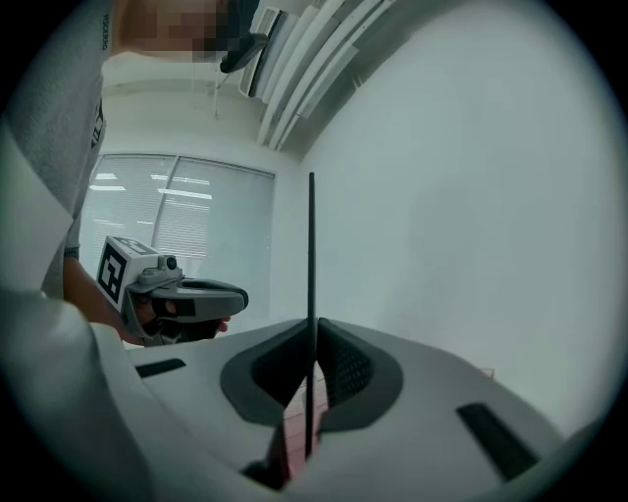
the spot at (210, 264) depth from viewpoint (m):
1.074
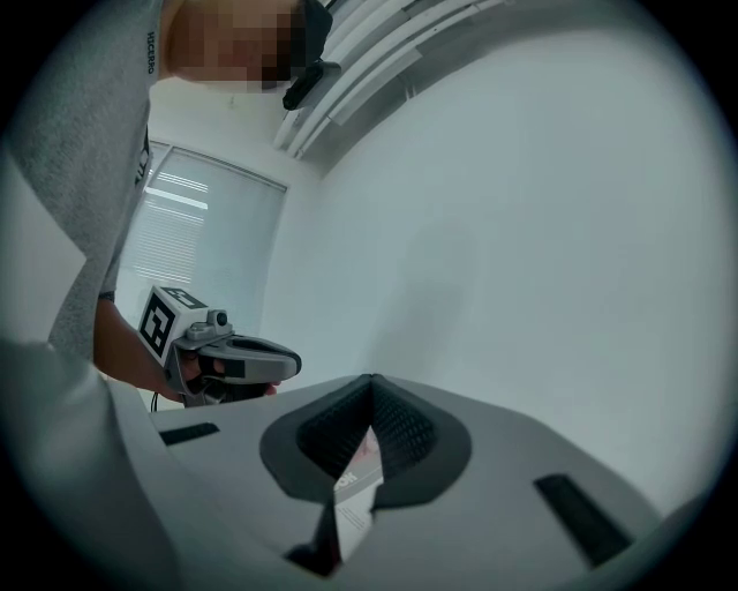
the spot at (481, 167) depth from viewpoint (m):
0.436
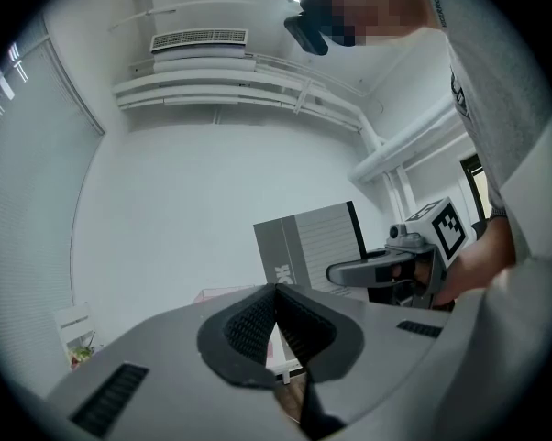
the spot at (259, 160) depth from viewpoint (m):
1.281
